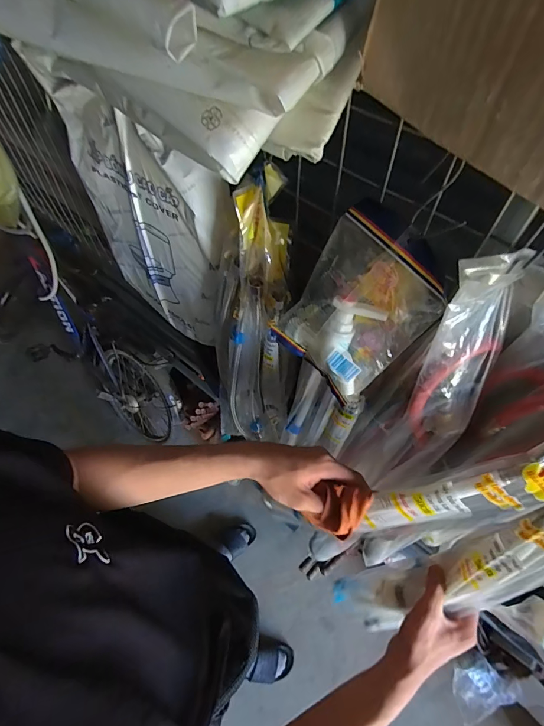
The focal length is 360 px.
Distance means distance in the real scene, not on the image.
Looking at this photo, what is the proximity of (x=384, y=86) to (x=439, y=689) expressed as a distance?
1.690 metres

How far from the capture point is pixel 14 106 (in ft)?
3.023

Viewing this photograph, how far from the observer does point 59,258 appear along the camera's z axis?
1682mm

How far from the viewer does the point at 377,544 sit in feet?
2.029

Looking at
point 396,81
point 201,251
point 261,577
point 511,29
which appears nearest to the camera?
point 511,29

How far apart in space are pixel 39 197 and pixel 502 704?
84.78 inches

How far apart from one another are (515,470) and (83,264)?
5.823 feet

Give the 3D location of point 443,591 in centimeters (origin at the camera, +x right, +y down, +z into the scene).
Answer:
(20.1, 27.1, 39.5)

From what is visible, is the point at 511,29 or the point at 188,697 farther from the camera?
the point at 188,697

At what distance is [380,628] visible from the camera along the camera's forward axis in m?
0.533

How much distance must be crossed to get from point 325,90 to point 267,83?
0.210ft

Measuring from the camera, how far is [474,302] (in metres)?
0.282

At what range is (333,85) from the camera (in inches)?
10.22

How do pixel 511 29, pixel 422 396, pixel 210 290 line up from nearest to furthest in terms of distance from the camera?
pixel 511 29 → pixel 422 396 → pixel 210 290

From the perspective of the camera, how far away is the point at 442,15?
0.571 feet

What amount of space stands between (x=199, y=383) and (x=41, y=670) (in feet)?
4.268

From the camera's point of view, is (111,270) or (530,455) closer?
(530,455)

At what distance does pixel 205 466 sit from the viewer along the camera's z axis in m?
0.430

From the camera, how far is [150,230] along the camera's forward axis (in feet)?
1.991

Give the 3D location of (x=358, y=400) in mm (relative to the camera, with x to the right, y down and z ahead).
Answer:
(112, 52, 456)

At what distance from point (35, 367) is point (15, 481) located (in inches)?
85.02

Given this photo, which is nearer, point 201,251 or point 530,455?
point 530,455

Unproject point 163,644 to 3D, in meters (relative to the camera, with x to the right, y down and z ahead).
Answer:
(-0.107, 0.280, 0.331)
